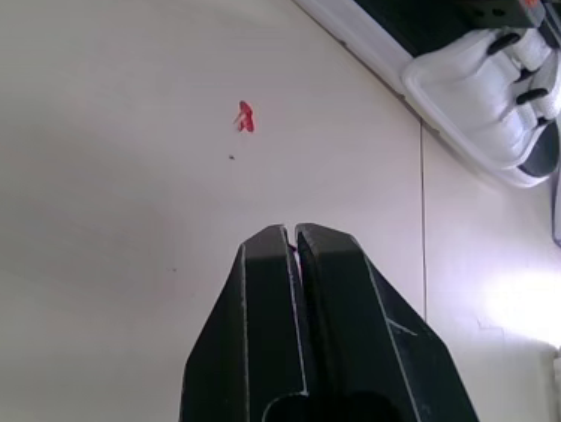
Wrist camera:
* **the spot at (240, 277) distance to camera:** 7.8 centimeters
* **the spot at (62, 171) depth (from camera):** 15.8 centimeters
* **the spot at (473, 300) depth:** 32.5 centimeters
* **estimated 3D distance, the spot at (240, 277) to the spot at (211, 60):** 15.0 centimeters
* **depth reading for the spot at (516, 45):** 29.8 centimeters
